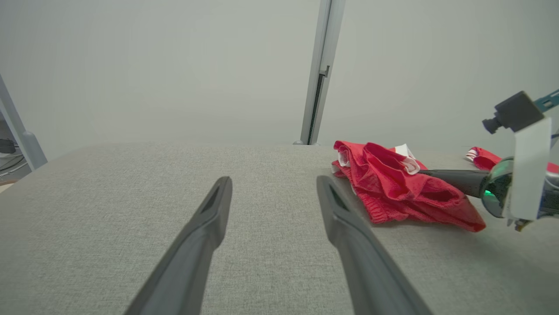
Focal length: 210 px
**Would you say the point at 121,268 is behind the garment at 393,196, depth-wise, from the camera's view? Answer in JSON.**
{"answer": false}

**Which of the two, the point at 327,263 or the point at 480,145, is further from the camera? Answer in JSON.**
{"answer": "point at 480,145"}

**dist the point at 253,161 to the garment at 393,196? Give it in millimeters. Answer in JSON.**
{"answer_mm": 229}

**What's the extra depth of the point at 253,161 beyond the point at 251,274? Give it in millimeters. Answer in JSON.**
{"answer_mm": 182}

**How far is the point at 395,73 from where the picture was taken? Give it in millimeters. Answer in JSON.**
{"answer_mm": 698}

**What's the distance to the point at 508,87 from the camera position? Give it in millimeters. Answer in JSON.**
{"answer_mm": 738}

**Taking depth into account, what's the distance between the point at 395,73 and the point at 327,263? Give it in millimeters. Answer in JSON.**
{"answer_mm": 712}

